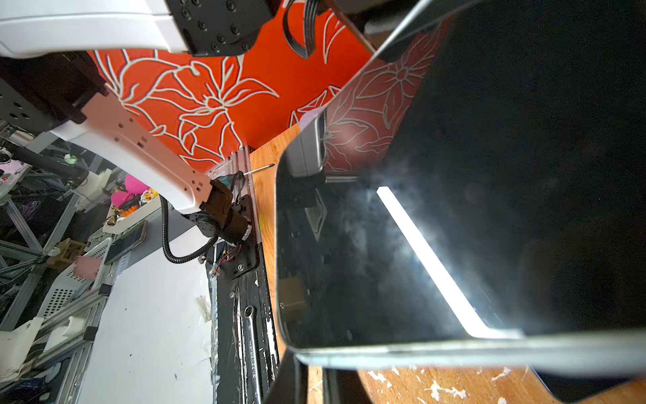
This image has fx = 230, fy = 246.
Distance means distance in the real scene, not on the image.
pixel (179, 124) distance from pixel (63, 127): 42 cm.
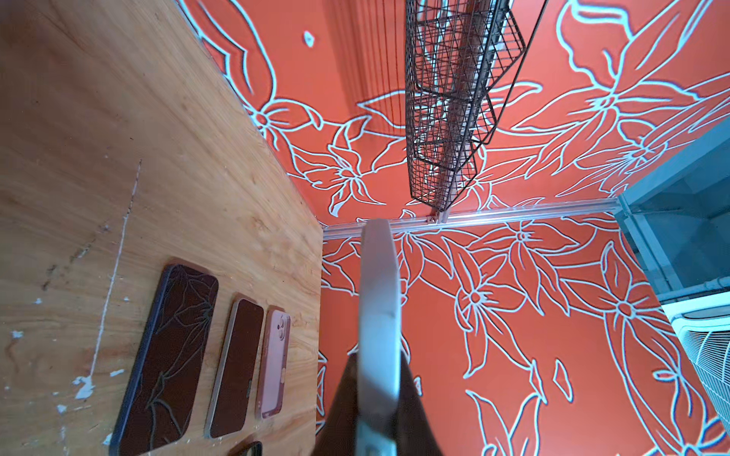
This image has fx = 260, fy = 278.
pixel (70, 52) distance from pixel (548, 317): 96 cm.
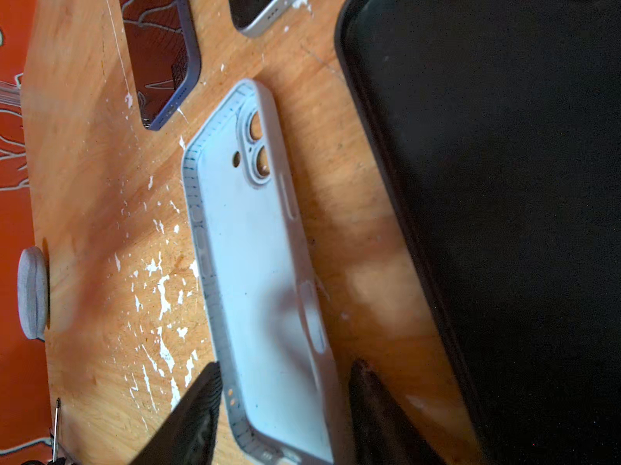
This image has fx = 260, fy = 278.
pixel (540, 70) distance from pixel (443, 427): 9 cm.
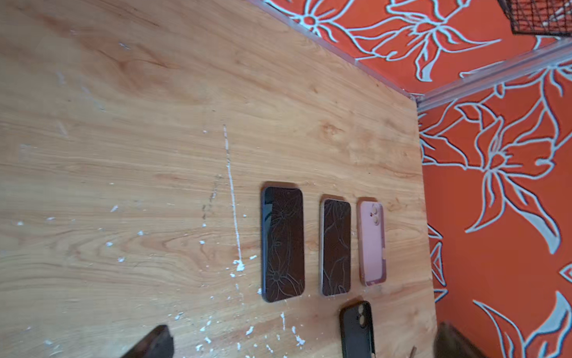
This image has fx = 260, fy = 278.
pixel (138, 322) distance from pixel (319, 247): 26 cm.
